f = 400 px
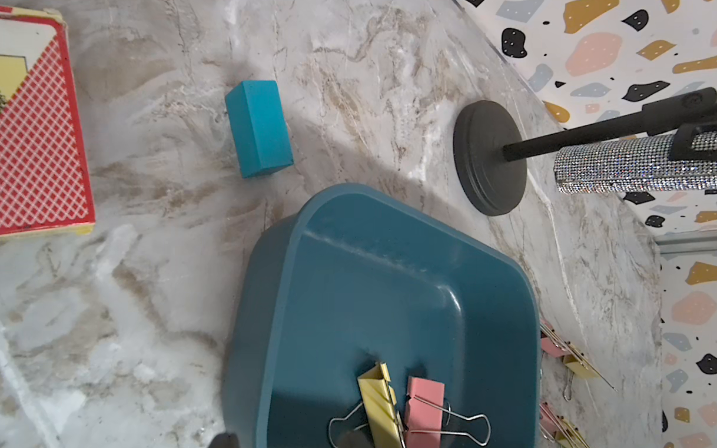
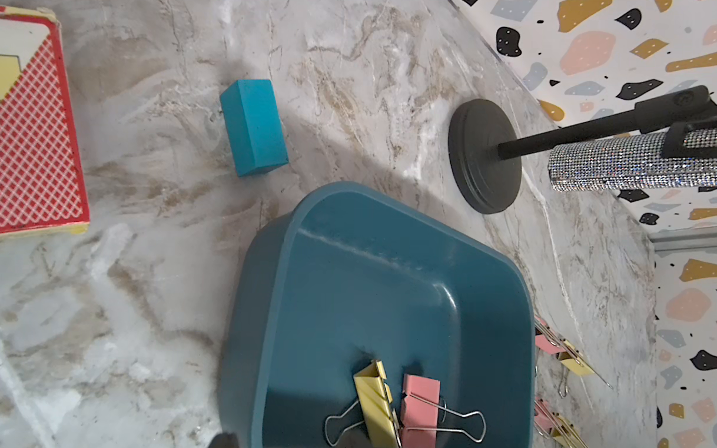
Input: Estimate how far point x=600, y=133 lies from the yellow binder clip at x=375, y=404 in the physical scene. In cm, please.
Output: 27.9 cm
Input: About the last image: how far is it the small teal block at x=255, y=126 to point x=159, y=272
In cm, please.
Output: 9.6 cm
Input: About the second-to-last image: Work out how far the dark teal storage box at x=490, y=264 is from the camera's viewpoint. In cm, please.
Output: 31.8 cm
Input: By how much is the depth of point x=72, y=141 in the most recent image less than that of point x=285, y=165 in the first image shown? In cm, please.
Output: 7.5 cm
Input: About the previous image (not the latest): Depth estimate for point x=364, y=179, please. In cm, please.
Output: 32.0 cm
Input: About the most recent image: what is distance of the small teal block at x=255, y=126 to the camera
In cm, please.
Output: 22.9 cm
